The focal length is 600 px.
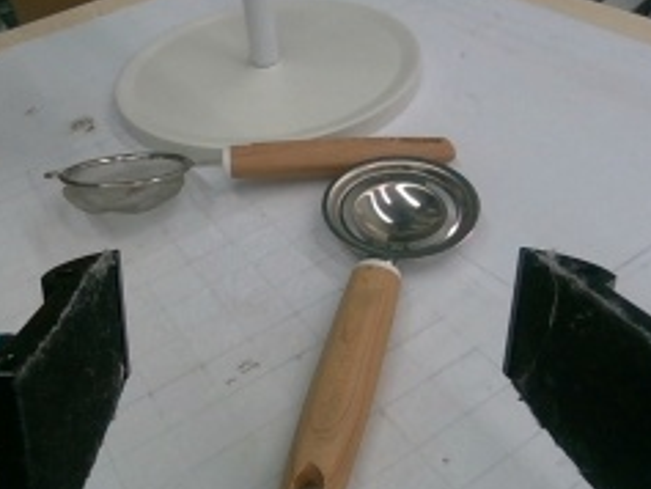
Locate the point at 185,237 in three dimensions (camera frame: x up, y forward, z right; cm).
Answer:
(0.3, 29.9, -7.2)

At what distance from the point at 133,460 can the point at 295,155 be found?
0.169 meters

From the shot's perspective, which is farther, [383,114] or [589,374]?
[383,114]

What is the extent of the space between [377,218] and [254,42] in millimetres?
178

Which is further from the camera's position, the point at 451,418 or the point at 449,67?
the point at 449,67

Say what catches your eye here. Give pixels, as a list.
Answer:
- mesh strainer (124, 179)

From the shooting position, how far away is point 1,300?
0.272 m

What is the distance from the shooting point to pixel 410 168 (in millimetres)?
307

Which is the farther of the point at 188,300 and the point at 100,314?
the point at 188,300

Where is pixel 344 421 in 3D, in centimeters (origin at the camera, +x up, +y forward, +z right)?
(-6.0, 20.1, 0.6)

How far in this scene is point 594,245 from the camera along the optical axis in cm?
27.9

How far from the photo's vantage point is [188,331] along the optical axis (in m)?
0.253

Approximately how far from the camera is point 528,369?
102 mm

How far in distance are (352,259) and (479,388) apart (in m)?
0.083

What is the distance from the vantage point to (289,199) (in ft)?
1.037

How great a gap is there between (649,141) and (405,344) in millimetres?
189

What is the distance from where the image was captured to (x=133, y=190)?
0.282m

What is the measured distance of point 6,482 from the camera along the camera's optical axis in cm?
6.2
